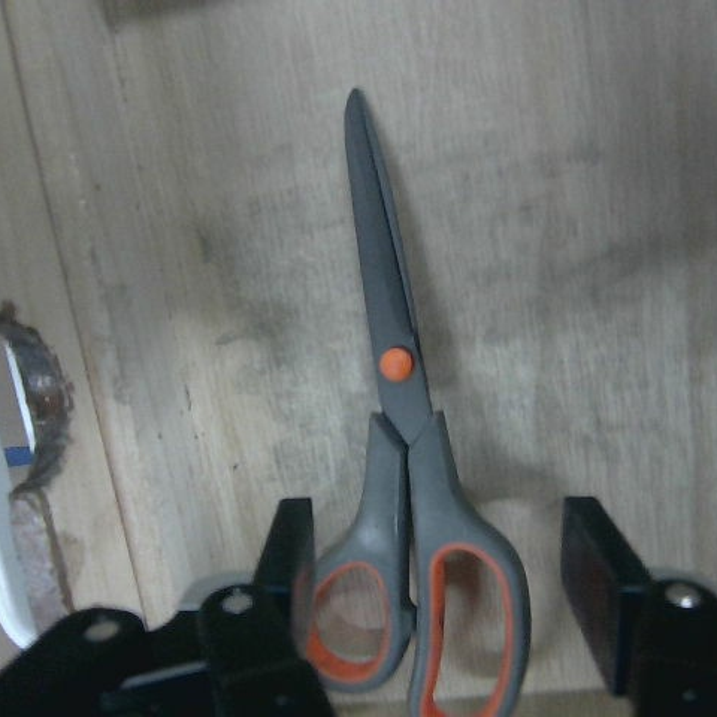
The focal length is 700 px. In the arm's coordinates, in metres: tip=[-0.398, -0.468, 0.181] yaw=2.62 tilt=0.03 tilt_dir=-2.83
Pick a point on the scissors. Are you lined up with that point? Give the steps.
Scissors: pixel (395, 365)
Going straight down, the gripper lands at: (428, 455)
Gap right in the image ≈ -0.010 m
Gap up in the image ≈ 0.027 m
Image right, in the arm's axes = (cos(yaw), sin(yaw)) = (cos(2.62), sin(2.62)) = (-0.867, 0.498)
Image up, in the arm's axes = (-sin(yaw), cos(yaw)) = (-0.498, -0.867)
Move = gap right · image right + gap up · image up = -0.010 · (-0.867, 0.498) + 0.027 · (-0.498, -0.867) = (-0.005, -0.028) m
Goal = tip + move = (-0.398, -0.468) + (-0.005, -0.028) = (-0.403, -0.496) m
Distance to move = √((-0.005)² + (-0.028)²) = 0.028 m
Lined up (within 0.02 m)? 0.028 ≥ 0.02, so no
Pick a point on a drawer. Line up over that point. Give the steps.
Drawer: pixel (646, 268)
Going straight down, the gripper lands at: (428, 455)
Gap right in the image ≈ 0.066 m
Gap up in the image ≈ 0.053 m
Image right, in the arm's axes = (cos(yaw), sin(yaw)) = (cos(2.62), sin(2.62)) = (-0.867, 0.498)
Image up, in the arm's axes = (-sin(yaw), cos(yaw)) = (-0.498, -0.867)
Move = gap right · image right + gap up · image up = 0.066 · (-0.867, 0.498) + 0.053 · (-0.498, -0.867) = (-0.084, -0.013) m
Goal = tip + move = (-0.398, -0.468) + (-0.084, -0.013) = (-0.482, -0.481) m
Distance to move = √((-0.084)² + (-0.013)²) = 0.085 m
Lined up before the move (within 0.02 m)? 0.085 ≥ 0.02, so no
